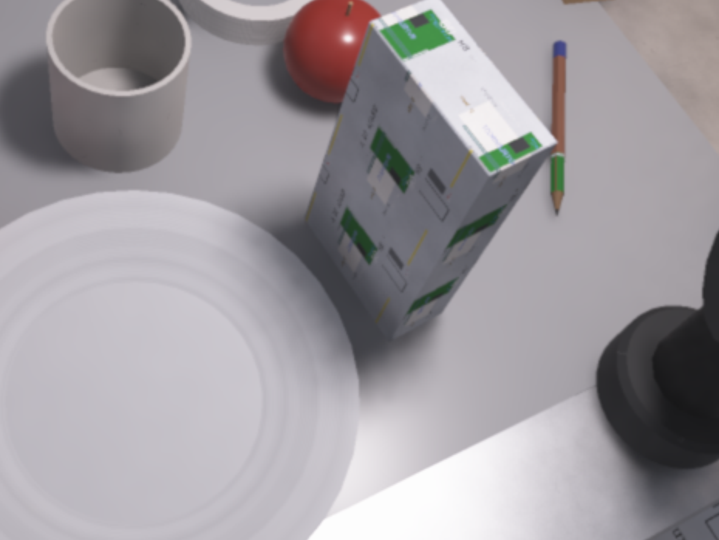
The scene depth at the pencil near x=558, y=123 is 66.7 cm.
From the lens, the plate near x=129, y=407 is about 52.2 cm away.
The range from the camera to the spot at pixel x=628, y=327 is 57.8 cm.
